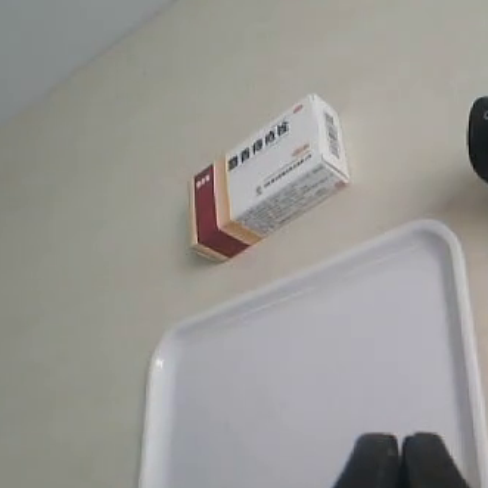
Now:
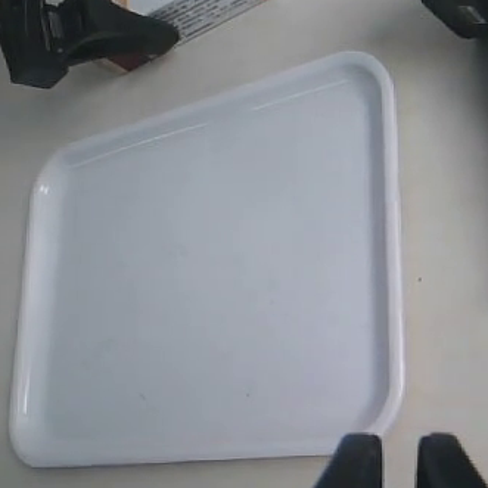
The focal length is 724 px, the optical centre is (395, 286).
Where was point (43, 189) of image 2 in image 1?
[159, 362]
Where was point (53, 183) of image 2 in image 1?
[168, 356]
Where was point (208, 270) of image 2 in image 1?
[307, 424]
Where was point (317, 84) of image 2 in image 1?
[394, 251]
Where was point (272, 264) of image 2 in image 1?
[364, 414]
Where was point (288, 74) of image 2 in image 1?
[368, 244]
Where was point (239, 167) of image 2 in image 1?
[330, 328]
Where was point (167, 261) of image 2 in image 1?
[269, 419]
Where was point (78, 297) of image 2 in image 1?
[191, 459]
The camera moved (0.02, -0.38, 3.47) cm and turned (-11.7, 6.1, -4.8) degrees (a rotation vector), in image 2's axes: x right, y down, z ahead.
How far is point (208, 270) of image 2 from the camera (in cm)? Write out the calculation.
In image 1: (307, 424)
Lens distortion: small
Without the rotation = (307, 424) rotated by (11.7, -6.1, 4.8) degrees = (224, 265)
Parallax in x = 224 - 208 = 16 px
Pixels from centre = 224 - 395 = -171 px
Depth = (focal length * move right - pixels from centre * move ahead) / parallax = (724 * 0.02 - (-171) * 3.47) / 16 = (14.48 - (-593.37)) / 16 = 607.85 / 16 = 38.0 cm
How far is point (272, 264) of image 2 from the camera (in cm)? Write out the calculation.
In image 1: (364, 414)
Lens distortion: small
Without the rotation = (364, 414) rotated by (11.7, -6.1, 4.8) degrees = (283, 259)
Parallax in x = 283 - 272 = 11 px
Pixels from centre = 283 - 395 = -112 px
Depth = (focal length * move right - pixels from centre * move ahead) / parallax = (724 * 0.02 - (-112) * 3.47) / 11 = (14.48 - (-388.64)) / 11 = 403.12 / 11 = 36.6 cm
